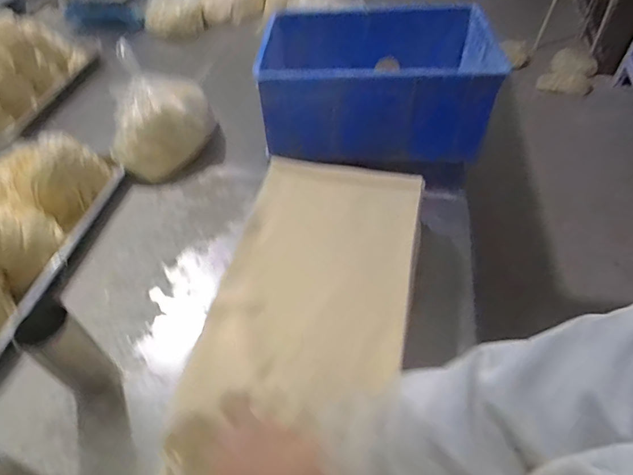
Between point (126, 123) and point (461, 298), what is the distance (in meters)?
0.80

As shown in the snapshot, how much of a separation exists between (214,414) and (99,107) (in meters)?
1.07

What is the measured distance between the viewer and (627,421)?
0.25 metres

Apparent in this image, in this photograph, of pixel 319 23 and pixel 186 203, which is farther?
pixel 319 23

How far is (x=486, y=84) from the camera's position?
0.90 m

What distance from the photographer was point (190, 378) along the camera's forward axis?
579 millimetres

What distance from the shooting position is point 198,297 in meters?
0.80

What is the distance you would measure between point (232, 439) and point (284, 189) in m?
0.43

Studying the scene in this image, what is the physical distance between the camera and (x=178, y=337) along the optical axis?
743mm

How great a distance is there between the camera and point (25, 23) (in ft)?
3.90

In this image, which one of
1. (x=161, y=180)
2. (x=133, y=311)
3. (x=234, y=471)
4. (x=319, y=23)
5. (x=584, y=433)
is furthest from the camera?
(x=319, y=23)

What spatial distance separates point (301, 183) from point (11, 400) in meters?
0.62

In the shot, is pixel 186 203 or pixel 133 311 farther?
pixel 186 203

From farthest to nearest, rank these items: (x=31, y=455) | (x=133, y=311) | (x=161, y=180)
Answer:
1. (x=161, y=180)
2. (x=133, y=311)
3. (x=31, y=455)

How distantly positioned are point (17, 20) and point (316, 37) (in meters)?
0.86

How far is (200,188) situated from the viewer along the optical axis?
3.290 ft

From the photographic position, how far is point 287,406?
0.52m

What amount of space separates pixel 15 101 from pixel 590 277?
2104 millimetres

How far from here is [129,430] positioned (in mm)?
645

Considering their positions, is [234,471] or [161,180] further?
[161,180]

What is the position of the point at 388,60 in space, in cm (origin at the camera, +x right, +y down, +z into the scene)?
(19.0, -47.4, 116.3)

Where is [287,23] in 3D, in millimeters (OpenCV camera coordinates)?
(-78, -567, 1127)

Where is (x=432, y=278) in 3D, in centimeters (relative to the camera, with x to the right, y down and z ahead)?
(20.3, 7.3, 77.6)
